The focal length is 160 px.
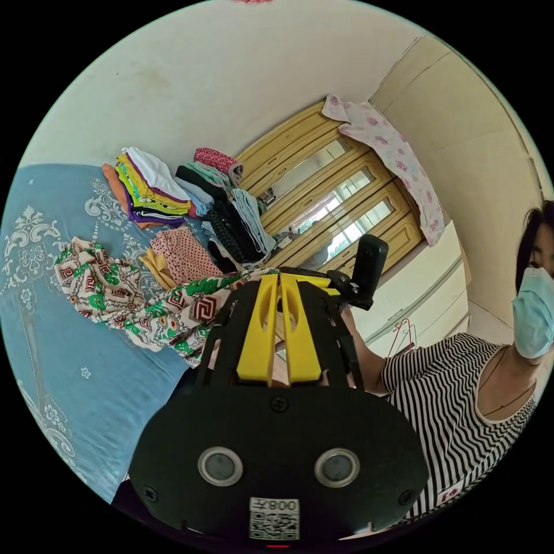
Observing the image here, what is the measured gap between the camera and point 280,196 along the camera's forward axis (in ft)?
4.691

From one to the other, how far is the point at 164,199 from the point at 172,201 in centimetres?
5.4

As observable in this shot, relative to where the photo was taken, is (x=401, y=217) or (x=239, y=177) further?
(x=401, y=217)

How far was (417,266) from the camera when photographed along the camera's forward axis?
162.0 cm

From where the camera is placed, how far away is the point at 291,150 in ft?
4.041

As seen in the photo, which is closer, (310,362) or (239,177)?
(310,362)

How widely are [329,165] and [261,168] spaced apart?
0.655 m

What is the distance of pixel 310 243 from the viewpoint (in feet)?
4.998

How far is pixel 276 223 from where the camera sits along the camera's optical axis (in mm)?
1492

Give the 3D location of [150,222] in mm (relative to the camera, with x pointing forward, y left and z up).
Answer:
(609, 622, 286)

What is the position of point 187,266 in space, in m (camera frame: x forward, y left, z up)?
(0.670, 0.412, 0.066)

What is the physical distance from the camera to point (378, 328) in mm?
1980

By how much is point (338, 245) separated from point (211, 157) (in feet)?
4.409

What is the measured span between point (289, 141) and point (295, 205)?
66.5 centimetres

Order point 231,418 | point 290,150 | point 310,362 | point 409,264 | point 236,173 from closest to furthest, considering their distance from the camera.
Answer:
point 231,418, point 310,362, point 236,173, point 290,150, point 409,264

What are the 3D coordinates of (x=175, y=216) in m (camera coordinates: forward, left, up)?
(0.756, 0.578, 0.361)

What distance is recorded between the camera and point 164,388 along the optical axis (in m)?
0.329

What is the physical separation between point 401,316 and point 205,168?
278.9 cm

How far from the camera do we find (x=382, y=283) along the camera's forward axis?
1.710m

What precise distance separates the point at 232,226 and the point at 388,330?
2.389 metres

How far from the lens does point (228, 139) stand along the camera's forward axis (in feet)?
3.318

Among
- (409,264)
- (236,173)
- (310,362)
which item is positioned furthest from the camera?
(409,264)

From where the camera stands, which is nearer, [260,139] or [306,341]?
[306,341]
